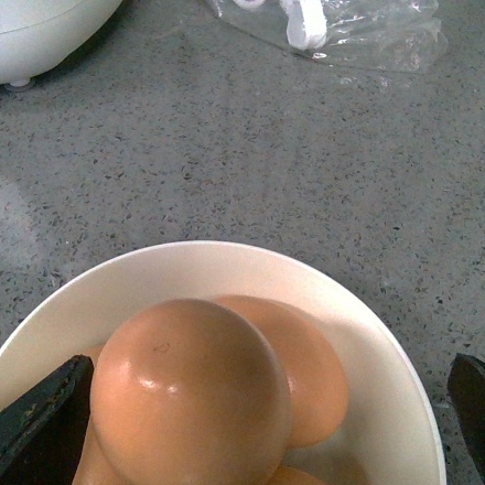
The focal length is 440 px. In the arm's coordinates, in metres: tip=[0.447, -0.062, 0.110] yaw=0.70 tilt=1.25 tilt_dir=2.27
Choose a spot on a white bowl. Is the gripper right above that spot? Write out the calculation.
White bowl: at (384, 457)
Where the gripper would land: (261, 368)
Gap right in the picture ≈ 0.034 m
Gap up in the picture ≈ -0.011 m
Picture right, in the arm's axes = (cos(yaw), sin(yaw)) = (cos(0.70), sin(0.70)) = (0.765, 0.644)
Picture up, in the arm's axes = (-sin(yaw), cos(yaw)) = (-0.644, 0.765)
Move = gap right × picture right + gap up × picture up = 0.034 × (0.765, 0.644) + (-0.011) × (-0.644, 0.765) = (0.033, 0.013) m
Target = tip + move = (0.447, -0.062) + (0.033, 0.013) = (0.480, -0.049) m
Length of the move = √(0.033² + 0.013²) = 0.035 m
Lined up (within 0.02 m)? 0.035 ≥ 0.02, so no
